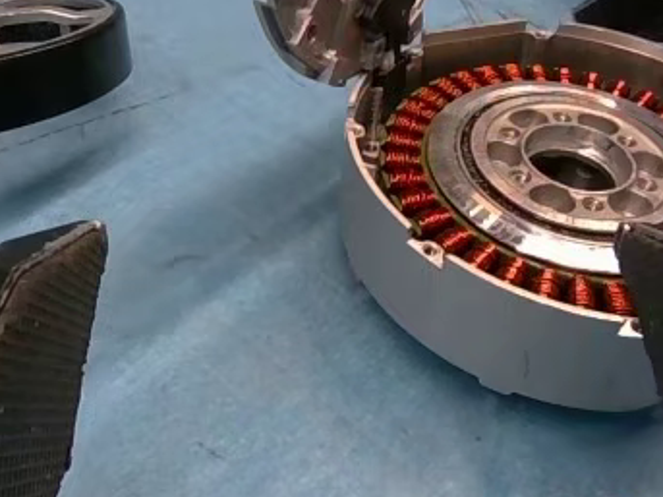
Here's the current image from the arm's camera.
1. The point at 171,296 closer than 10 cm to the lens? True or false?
false
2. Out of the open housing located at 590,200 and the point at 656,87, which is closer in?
open housing located at 590,200
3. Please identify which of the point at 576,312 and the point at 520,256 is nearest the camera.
point at 576,312
